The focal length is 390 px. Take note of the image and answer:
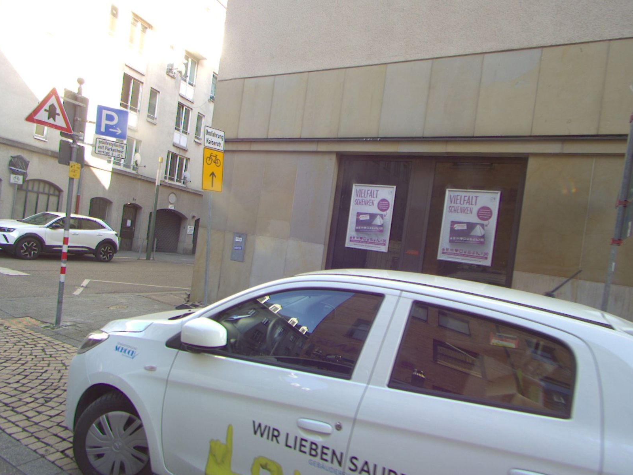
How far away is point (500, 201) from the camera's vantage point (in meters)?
4.72

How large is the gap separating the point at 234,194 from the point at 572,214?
4629 mm

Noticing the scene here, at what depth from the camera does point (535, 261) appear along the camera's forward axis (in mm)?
4338

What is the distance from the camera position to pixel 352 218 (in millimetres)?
5557

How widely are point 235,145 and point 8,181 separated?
40.8 ft

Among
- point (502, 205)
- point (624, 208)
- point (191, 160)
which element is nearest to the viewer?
point (624, 208)

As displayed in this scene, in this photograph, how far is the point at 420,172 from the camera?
5.14 metres

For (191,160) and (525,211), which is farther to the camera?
(191,160)

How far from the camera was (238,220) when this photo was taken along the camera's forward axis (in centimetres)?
628

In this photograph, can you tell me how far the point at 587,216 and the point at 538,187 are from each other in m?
0.55

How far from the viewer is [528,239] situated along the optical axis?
439cm

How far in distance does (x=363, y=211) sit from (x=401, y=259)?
86cm

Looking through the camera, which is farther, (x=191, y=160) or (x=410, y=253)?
(x=191, y=160)

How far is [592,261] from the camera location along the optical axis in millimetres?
4093

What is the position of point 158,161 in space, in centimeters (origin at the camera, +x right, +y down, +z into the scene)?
(-816, -375, 2011)

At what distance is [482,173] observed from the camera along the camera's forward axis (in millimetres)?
4828

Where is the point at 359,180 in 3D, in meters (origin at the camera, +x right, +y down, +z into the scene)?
(0.61, -0.77, 5.52)

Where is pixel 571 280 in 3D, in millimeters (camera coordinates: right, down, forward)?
(2704, 445, 4175)

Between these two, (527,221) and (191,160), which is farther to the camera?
(191,160)

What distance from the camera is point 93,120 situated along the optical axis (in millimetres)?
5221

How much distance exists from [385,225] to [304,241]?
1208 mm

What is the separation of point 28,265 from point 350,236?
10.0 m

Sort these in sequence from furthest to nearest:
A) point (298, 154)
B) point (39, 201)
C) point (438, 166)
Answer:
point (39, 201)
point (298, 154)
point (438, 166)
